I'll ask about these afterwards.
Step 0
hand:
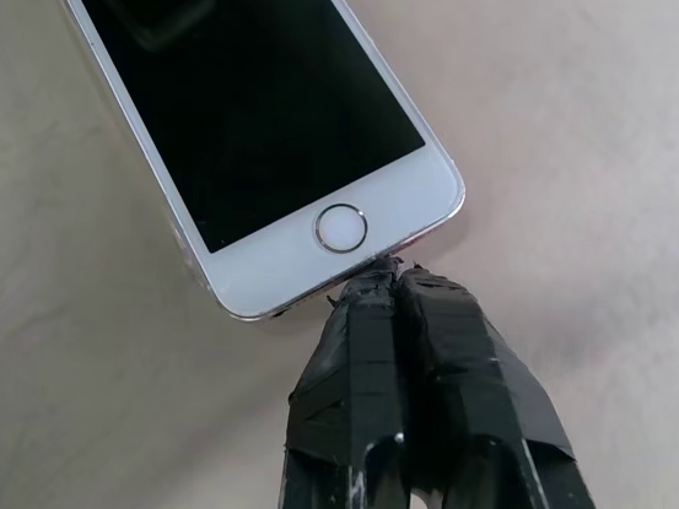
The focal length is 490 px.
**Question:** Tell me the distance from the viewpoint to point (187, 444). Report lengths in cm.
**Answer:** Point (187, 444) lies at roughly 9.7 centimetres from the camera.

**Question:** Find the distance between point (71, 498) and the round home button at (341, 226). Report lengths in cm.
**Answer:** The estimated distance from the round home button at (341, 226) to point (71, 498) is 7.6 centimetres.

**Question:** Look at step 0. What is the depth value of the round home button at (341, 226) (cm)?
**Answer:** Along the camera's viewing axis, the round home button at (341, 226) is 10.0 centimetres out.

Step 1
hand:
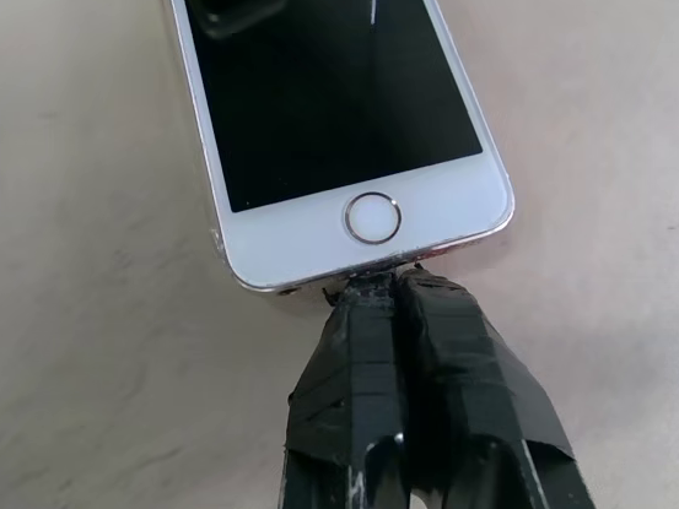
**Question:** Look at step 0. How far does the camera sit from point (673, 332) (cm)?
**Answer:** Looking through the camera, point (673, 332) is about 11.2 centimetres away.

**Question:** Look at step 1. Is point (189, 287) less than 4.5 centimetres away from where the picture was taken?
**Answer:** No.

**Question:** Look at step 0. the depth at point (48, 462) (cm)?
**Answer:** Along the camera's viewing axis, point (48, 462) is 9.5 centimetres out.

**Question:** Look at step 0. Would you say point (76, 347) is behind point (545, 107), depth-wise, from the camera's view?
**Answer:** No.

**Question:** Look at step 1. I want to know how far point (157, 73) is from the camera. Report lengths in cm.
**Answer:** The range from the camera to point (157, 73) is 10.8 centimetres.

